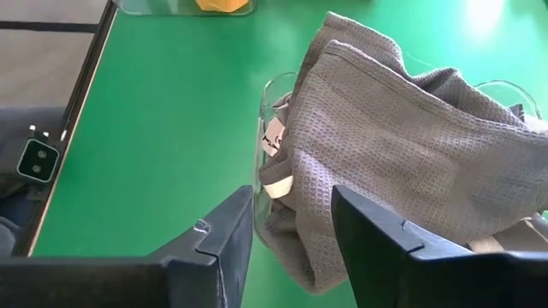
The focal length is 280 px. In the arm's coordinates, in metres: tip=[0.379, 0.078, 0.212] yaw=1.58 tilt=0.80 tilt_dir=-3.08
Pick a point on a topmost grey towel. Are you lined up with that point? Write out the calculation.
Topmost grey towel: pixel (402, 136)
Going straight down, the gripper lands at: (297, 235)
Gap right in the picture ≈ 0.087 m
Gap up in the picture ≈ 0.077 m
Picture right, in the arm's axes = (cos(yaw), sin(yaw)) = (cos(1.58), sin(1.58)) = (-0.009, 1.000)
Picture up, in the arm's axes = (-sin(yaw), cos(yaw)) = (-1.000, -0.009)
Move = gap right * picture right + gap up * picture up = 0.087 * (-0.009, 1.000) + 0.077 * (-1.000, -0.009) = (-0.078, 0.086) m
New position = tip + move = (0.379, 0.078) + (-0.078, 0.086) = (0.301, 0.164) m
Distance to move = sqrt((-0.078)^2 + 0.086^2) = 0.116 m
Lined up (within 0.02 m)? 0.116 >= 0.02, so no
